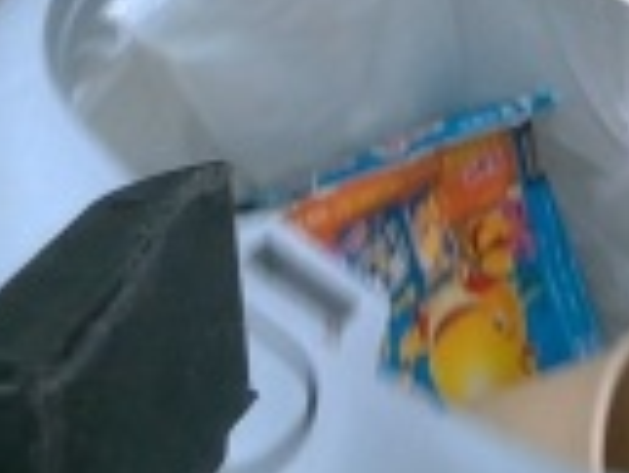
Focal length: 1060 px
Relative to the camera, the colourful printed packet near (455, 236) sits at a depth of 0.300 metres.
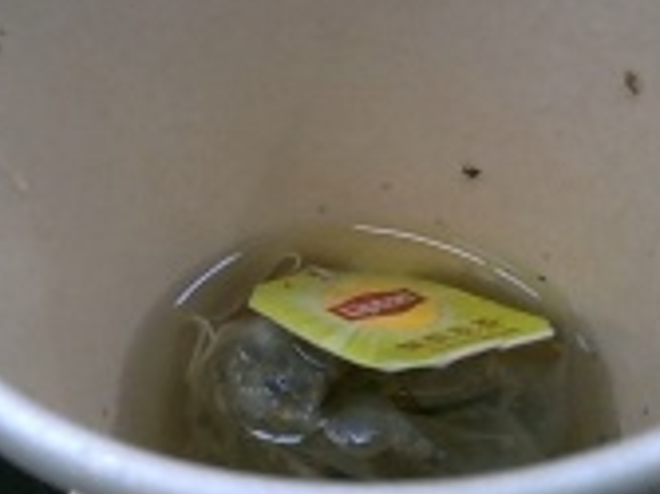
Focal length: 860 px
Relative to the camera, the surface at (318, 29) sits at a depth of 0.109 metres.
